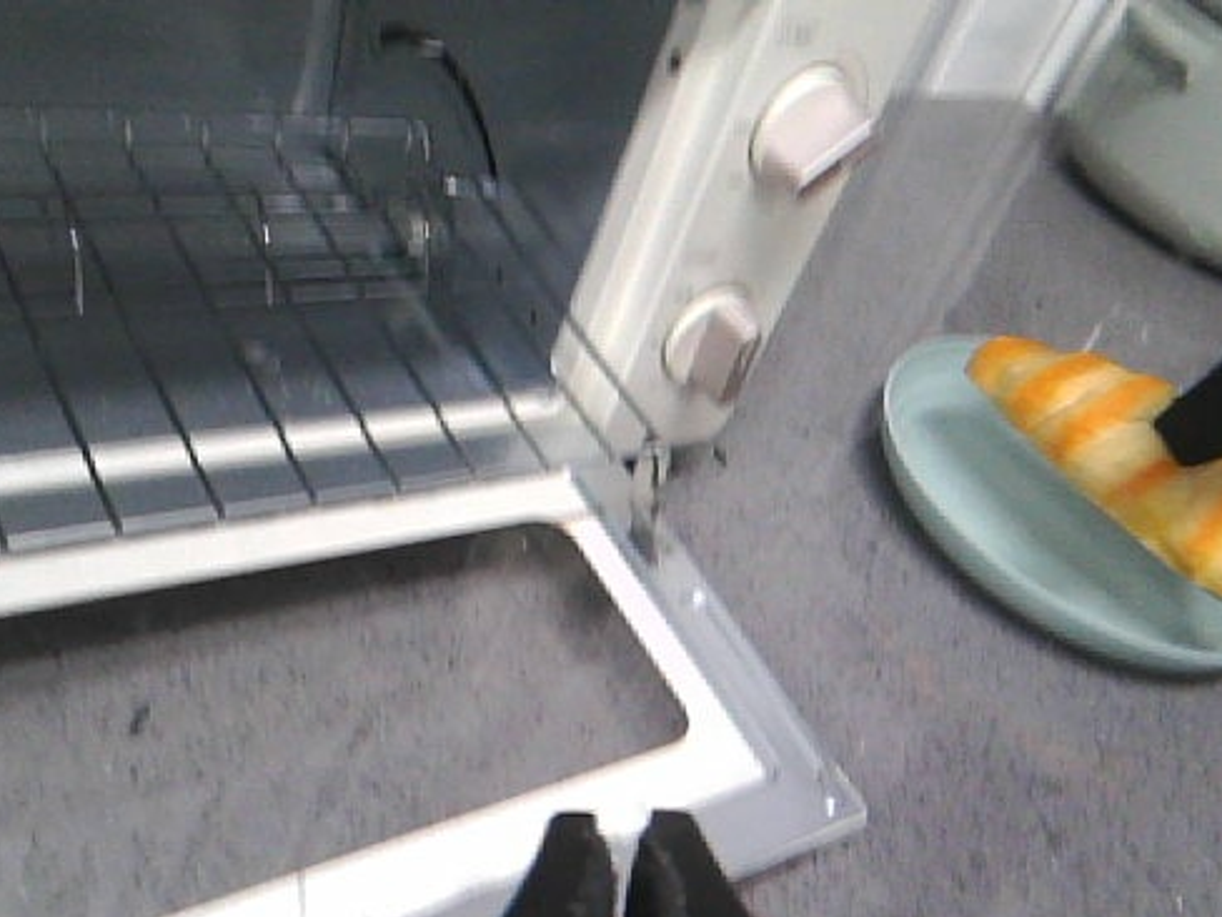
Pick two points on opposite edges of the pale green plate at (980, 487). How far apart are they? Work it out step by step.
Physical size ≈ 17.9 cm
Opposite edges: (890, 381), (1212, 671)
Size in the image = √((1212 − 890)² + (671 − 381)²) = 433 px
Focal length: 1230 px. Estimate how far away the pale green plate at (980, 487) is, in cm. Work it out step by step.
Distance from the camera = focal length × physical size / size in the image = 1230 × 17.9 / 433 = 50.8 cm
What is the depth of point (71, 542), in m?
0.313
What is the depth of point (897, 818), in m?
0.388
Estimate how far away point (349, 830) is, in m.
0.323
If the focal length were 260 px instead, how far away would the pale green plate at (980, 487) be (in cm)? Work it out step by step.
Distance from the camera = focal length × physical size / size in the image = 260 × 17.9 / 433 = 10.7 cm
